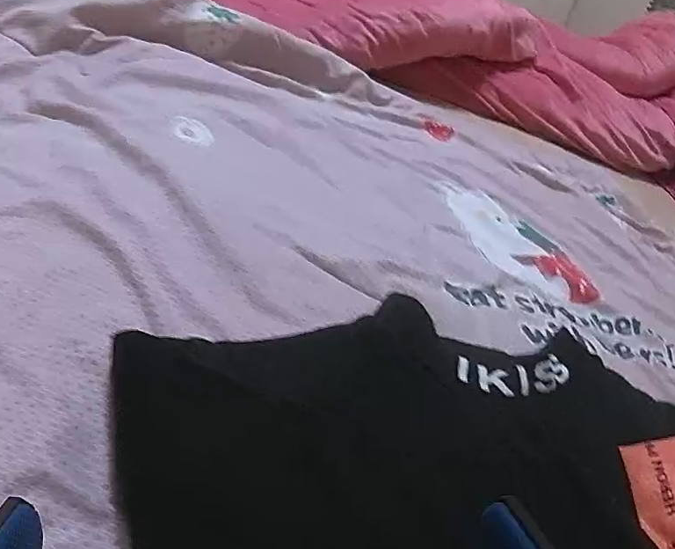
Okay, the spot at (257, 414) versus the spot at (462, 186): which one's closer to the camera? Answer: spot at (257, 414)
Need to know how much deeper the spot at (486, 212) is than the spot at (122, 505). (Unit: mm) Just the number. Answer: 344
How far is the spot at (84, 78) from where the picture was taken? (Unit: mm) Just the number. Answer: 412
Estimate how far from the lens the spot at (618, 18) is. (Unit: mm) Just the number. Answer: 2226
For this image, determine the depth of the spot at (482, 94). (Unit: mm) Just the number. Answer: 896
